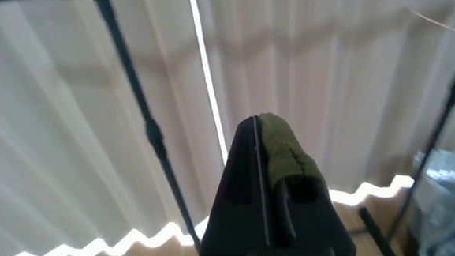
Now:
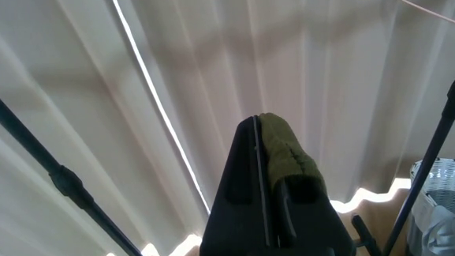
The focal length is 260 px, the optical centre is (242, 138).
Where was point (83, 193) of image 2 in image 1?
[164, 145]
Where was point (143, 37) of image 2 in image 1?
[208, 30]
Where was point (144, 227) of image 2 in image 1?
[173, 204]
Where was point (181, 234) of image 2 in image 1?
[203, 214]
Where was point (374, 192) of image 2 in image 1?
[377, 185]
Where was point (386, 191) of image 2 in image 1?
[388, 185]
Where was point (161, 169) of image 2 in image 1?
[196, 149]
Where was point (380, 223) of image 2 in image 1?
[383, 214]
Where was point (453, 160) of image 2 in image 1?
[451, 153]
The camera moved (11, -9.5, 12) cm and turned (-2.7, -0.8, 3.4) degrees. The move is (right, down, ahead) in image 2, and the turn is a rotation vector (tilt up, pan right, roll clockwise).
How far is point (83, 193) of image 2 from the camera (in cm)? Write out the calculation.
In image 1: (164, 145)
Lens distortion: small
Without the rotation = (164, 145) rotated by (2.7, 0.8, -3.4) degrees = (168, 137)
Parallax in x = 168 - 83 = 85 px
Pixels from centre = 168 - 242 = -74 px
Depth = (focal length * move right - pixels from centre * move ahead) / parallax = (260 * 11 - (-74) * 12) / 85 = (2860 - (-888)) / 85 = 3748 / 85 = 44.1 cm
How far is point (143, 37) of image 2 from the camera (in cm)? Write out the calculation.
In image 1: (208, 30)
Lens distortion: small
Without the rotation = (208, 30) rotated by (2.7, 0.8, -3.4) degrees = (204, 18)
Parallax in x = 204 - 143 = 61 px
Pixels from centre = 204 - 242 = -38 px
Depth = (focal length * move right - pixels from centre * move ahead) / parallax = (260 * 11 - (-38) * 12) / 61 = (2860 - (-456)) / 61 = 3316 / 61 = 54.4 cm
